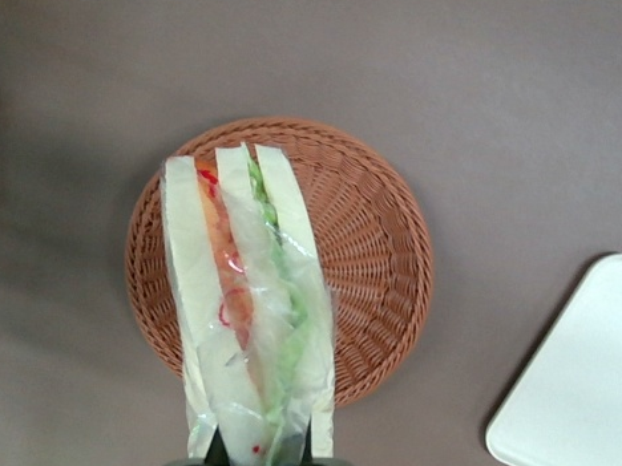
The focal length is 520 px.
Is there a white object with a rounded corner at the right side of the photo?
Yes, a white object with a rounded corner is partly visible at the right edge.

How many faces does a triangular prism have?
Five faces

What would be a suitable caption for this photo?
A gripper holds a packaged sandwich over a round brown woven basket.

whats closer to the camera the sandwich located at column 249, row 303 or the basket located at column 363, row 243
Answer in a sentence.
Of the sandwich located at column 249, row 303 and the basket located at column 363, row 243, nearest the camera position is the sandwich.

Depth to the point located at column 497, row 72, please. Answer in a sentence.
The distance from the camera to the point located at column 497, row 72 comes out to 49 centimetres.

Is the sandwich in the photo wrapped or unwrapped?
The sandwich is wrapped in clear plastic.

